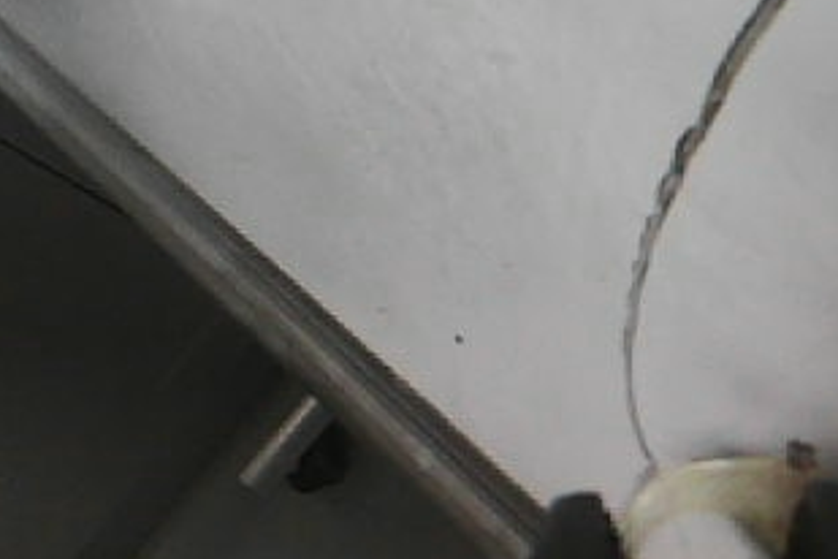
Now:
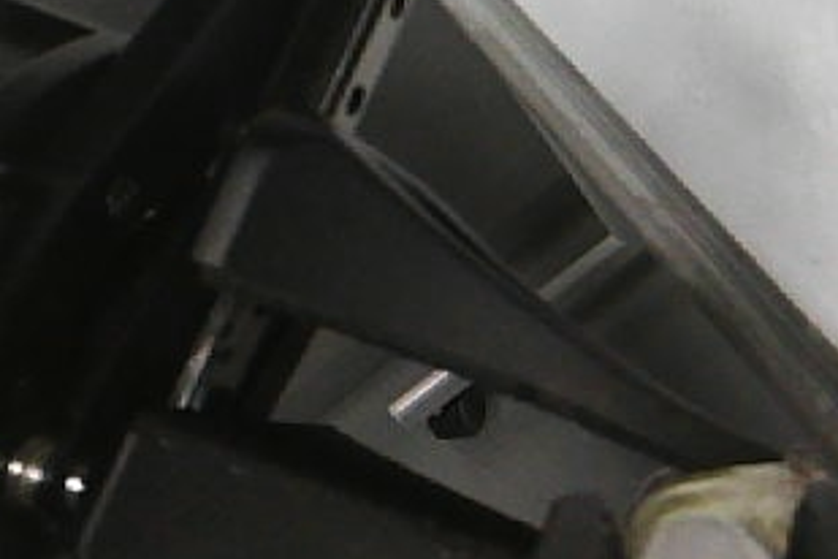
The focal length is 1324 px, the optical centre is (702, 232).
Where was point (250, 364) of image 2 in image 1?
moved
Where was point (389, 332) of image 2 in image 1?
moved
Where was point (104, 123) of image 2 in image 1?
moved
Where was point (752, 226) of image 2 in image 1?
[321, 283]
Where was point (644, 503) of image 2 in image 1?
moved
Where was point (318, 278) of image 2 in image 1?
moved
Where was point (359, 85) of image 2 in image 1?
moved
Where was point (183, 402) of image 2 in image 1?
moved
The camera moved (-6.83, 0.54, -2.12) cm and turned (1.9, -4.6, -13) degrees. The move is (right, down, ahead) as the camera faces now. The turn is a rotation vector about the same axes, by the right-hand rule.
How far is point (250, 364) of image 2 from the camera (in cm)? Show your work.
In image 1: it moved, so can't triangulate
Estimated depth ≈ 17.7 cm
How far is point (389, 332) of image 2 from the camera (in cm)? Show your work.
In image 1: it moved, so can't triangulate
Estimated depth ≈ 14.6 cm
